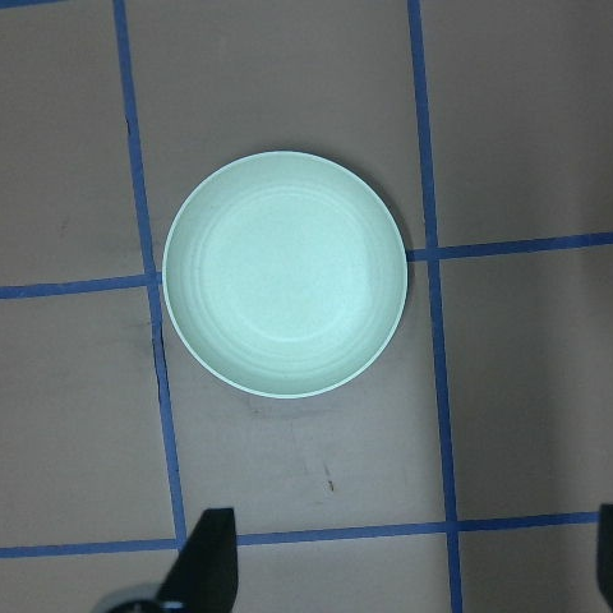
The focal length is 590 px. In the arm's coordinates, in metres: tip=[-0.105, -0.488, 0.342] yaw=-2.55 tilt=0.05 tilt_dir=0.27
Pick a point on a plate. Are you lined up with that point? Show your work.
Plate: pixel (285, 256)
Where the gripper would land: (402, 339)
Error right in the picture ≈ -0.098 m
Error up in the picture ≈ 0.072 m
Picture right, in the arm's axes = (cos(yaw), sin(yaw)) = (cos(-2.55), sin(-2.55)) = (-0.830, -0.558)
Picture up, in the arm's axes = (-sin(yaw), cos(yaw)) = (0.558, -0.830)
Move = error right * picture right + error up * picture up = -0.098 * (-0.830, -0.558) + 0.072 * (0.558, -0.830) = (0.122, -0.005) m
New position = tip + move = (-0.105, -0.488) + (0.122, -0.005) = (0.017, -0.493) m
Distance to move = sqrt(0.122^2 + (-0.005)^2) = 0.122 m
Lined up (within 0.02 m)? 0.122 >= 0.02, so no
